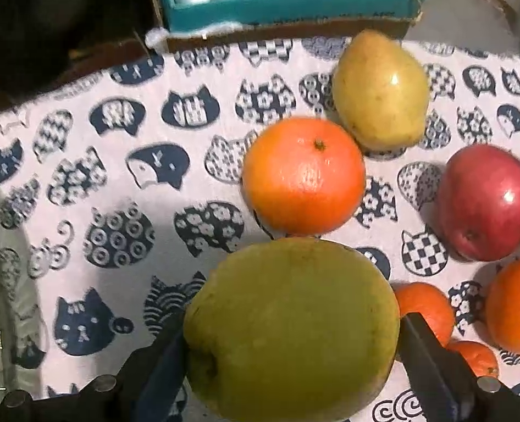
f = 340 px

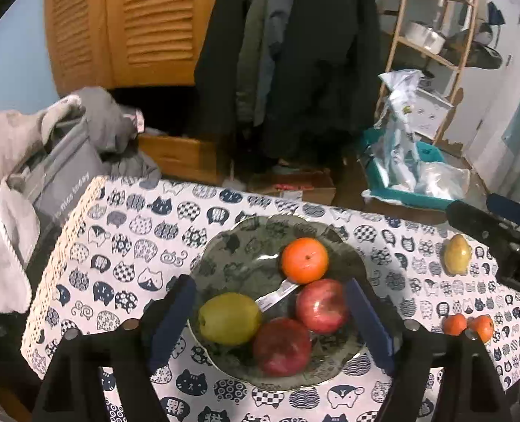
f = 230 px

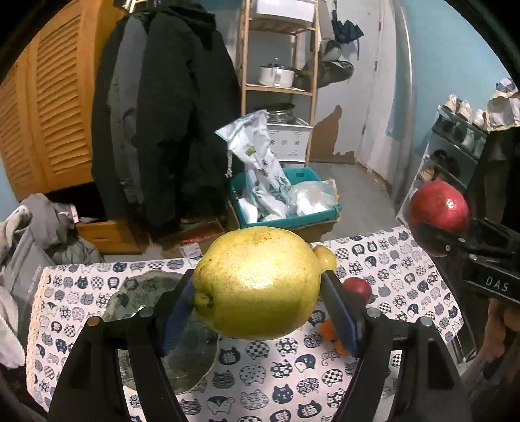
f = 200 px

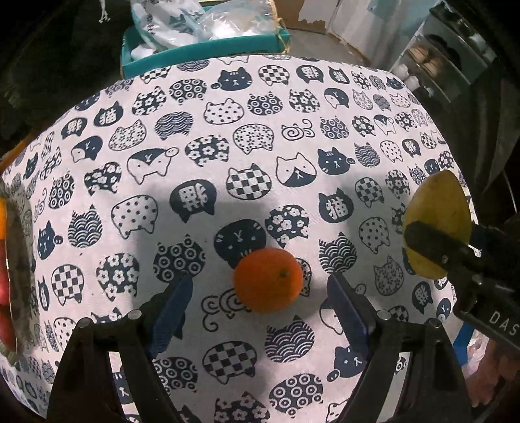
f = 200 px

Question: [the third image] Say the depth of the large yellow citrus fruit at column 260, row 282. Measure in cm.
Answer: 8.4 centimeters.

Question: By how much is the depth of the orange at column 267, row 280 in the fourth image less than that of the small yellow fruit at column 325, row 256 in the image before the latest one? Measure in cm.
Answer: 28.6 centimeters.

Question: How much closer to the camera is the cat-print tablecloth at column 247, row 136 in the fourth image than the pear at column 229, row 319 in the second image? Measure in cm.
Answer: 5.3 centimeters.

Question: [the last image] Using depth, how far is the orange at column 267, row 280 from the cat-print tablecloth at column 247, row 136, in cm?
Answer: 14.0 centimeters.

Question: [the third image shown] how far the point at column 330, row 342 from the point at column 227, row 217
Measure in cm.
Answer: 58.7 centimeters.

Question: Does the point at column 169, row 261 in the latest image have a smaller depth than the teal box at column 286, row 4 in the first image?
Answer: Yes.

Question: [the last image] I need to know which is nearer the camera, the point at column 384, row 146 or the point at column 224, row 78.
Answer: The point at column 224, row 78.

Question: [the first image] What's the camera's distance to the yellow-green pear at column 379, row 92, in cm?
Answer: 18.1 centimeters.

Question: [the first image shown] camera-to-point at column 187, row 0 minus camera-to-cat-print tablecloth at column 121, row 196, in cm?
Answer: 18.7 centimeters.

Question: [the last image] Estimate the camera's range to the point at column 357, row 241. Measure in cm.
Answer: 17.3 centimeters.

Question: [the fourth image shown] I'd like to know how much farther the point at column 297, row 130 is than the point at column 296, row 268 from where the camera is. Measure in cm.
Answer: 7.8 centimeters.

